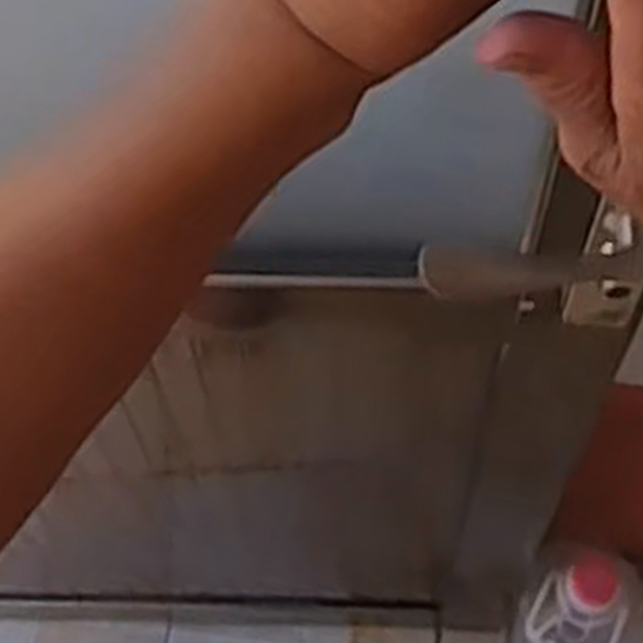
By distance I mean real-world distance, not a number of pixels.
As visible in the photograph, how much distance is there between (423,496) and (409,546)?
2.42 inches

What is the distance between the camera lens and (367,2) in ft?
0.989

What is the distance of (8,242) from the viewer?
0.314 metres

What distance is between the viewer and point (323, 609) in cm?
148.0

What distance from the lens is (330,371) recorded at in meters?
1.568

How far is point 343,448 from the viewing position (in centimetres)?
156.2

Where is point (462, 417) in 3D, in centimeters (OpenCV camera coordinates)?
(16.7, 11.1, 150.2)

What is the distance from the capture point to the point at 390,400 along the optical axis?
1.543m

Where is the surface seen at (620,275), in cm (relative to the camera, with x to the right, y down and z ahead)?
(14.3, -2.2, 60.0)

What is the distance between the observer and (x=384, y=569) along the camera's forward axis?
5.039ft

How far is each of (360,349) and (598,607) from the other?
0.457 m

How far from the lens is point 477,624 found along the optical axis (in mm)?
1466

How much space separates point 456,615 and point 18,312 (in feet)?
4.010

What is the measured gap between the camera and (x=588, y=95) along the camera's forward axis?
299 millimetres

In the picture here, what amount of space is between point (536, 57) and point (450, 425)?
1.240 metres

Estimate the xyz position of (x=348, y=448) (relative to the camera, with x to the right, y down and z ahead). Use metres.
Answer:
(0.033, 0.152, 1.562)

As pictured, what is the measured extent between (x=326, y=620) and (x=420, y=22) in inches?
48.88
